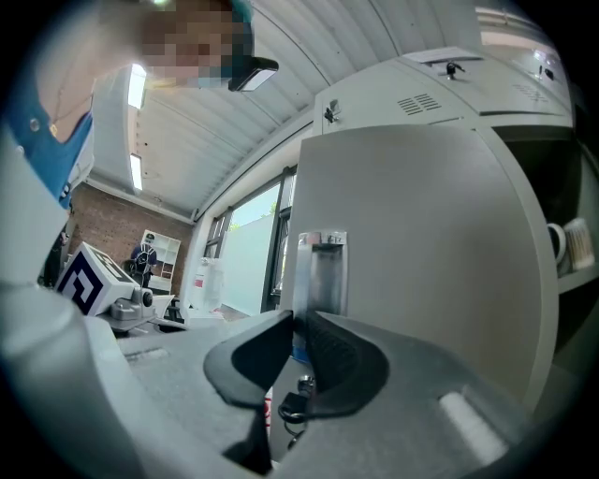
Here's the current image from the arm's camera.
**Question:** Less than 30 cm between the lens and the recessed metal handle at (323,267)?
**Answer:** Yes

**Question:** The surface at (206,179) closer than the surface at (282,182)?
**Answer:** No

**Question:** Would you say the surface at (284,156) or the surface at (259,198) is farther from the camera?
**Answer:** the surface at (259,198)

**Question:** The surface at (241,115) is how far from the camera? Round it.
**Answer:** 129 cm or so.

